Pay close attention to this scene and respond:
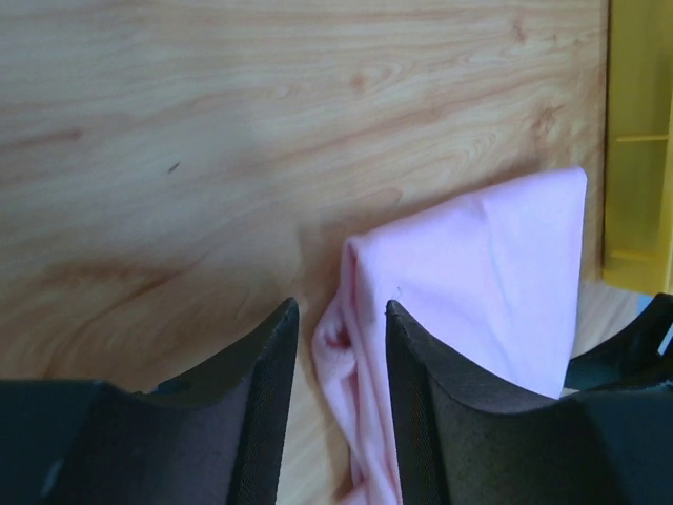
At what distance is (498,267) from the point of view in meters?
0.230

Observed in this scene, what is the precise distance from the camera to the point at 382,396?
16.8cm

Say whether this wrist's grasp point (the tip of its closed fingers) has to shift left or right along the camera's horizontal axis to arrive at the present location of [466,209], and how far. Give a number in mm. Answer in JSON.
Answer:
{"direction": "right", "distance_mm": 62}

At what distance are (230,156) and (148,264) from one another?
0.041m

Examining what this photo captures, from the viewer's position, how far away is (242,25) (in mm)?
124

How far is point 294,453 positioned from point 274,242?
0.089 metres

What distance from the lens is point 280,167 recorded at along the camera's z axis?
141 mm

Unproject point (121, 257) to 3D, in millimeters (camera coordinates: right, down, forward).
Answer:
(-60, 0, 110)

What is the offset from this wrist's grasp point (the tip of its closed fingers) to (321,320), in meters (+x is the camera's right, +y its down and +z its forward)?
(-0.008, 0.005, 0.015)

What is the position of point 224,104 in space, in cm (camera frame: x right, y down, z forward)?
(-3.6, -4.6, 12.4)

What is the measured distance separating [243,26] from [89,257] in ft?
0.265

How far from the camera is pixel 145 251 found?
0.374 feet

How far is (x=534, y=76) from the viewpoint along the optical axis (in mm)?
268

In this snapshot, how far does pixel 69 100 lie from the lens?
0.097 meters

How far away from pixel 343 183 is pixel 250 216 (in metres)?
0.043

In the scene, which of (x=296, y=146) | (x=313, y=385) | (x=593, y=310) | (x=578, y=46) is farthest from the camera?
(x=593, y=310)

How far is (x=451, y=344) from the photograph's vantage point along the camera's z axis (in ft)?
0.682

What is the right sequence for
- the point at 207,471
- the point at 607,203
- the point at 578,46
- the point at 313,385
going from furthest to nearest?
1. the point at 607,203
2. the point at 578,46
3. the point at 313,385
4. the point at 207,471

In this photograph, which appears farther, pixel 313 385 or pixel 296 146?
pixel 313 385

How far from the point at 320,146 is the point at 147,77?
0.062 metres

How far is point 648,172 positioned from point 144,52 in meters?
0.433

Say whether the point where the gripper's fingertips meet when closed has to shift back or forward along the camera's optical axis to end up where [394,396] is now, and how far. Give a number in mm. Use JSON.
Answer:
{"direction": "back", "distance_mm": 32}

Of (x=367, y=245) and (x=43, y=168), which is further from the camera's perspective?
(x=367, y=245)

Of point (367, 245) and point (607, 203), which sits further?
point (607, 203)

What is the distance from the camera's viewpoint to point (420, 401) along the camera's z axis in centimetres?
8.2

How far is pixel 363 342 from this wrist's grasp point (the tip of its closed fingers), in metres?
0.020

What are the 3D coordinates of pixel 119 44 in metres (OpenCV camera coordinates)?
(-0.056, -0.053, 0.102)
